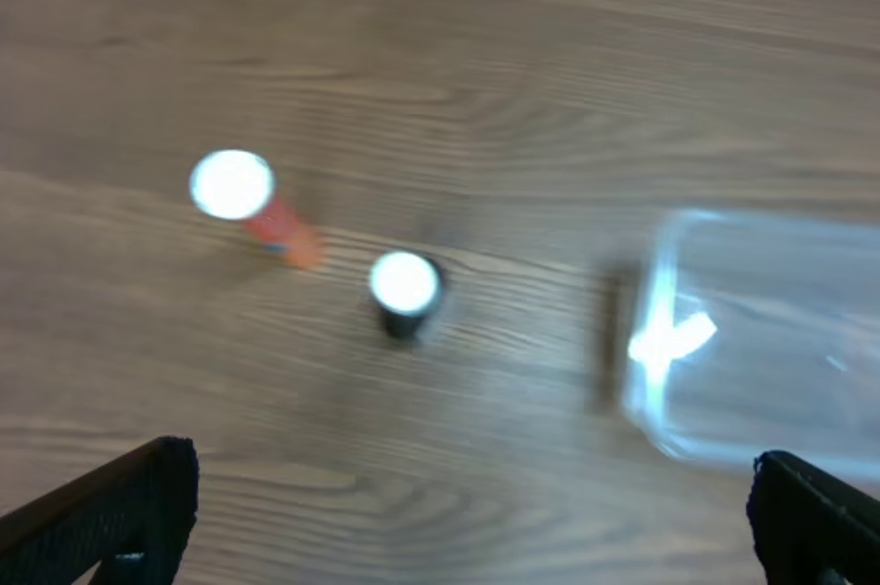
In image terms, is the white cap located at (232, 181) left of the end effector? yes
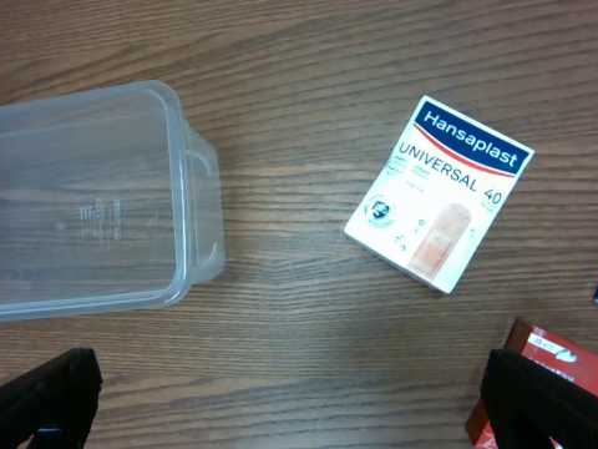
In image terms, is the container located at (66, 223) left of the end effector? yes
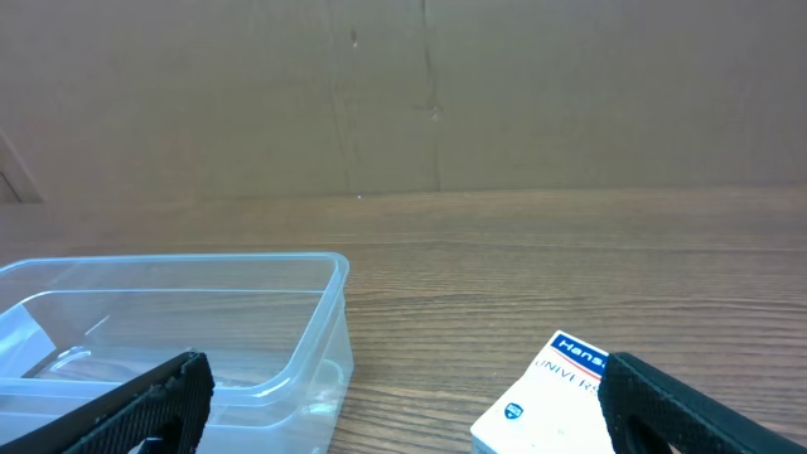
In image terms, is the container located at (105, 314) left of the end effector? yes
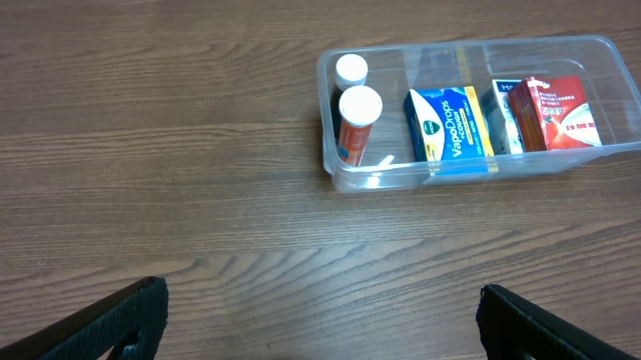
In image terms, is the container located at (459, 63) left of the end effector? no
